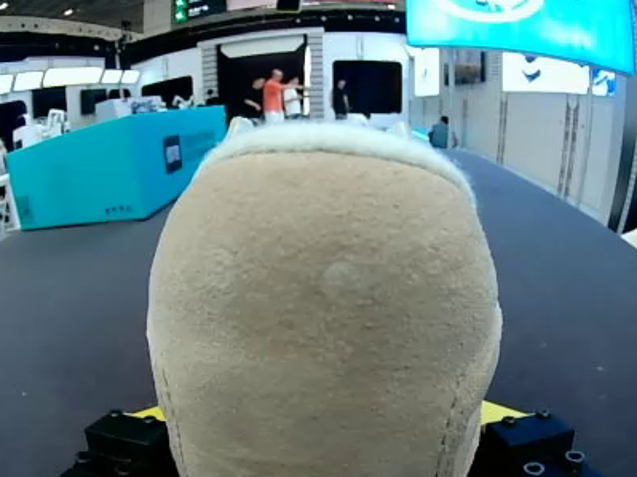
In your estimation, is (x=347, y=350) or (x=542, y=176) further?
(x=542, y=176)

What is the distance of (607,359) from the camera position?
5.56 inches

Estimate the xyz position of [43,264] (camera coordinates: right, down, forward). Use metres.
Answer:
(-0.320, 0.021, 0.297)

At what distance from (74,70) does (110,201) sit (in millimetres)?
7066

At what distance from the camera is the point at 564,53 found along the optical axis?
94.5 cm

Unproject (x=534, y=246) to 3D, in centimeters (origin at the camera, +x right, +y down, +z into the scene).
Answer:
(22.1, 0.4, 29.7)

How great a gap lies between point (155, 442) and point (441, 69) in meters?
6.32

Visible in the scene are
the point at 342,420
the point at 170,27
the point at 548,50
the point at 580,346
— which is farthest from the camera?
the point at 170,27

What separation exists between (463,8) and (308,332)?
1.62m

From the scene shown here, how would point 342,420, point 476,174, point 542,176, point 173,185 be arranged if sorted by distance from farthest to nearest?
point 542,176, point 476,174, point 173,185, point 342,420

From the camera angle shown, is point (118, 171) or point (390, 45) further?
point (390, 45)

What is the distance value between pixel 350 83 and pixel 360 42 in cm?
81.5

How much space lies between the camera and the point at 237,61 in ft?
17.07

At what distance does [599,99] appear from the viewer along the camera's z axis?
2193 millimetres

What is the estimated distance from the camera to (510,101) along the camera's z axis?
3.95 metres

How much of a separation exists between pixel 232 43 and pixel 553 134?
516.6cm

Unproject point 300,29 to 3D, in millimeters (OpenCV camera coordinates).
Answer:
(-337, -3655, 5077)

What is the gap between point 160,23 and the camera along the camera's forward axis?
5.08 metres

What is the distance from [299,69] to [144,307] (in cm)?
586.9

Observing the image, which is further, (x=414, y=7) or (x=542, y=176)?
(x=542, y=176)

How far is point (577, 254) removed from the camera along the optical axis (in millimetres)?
280

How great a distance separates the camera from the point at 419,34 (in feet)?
4.23

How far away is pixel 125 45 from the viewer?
5.10 metres
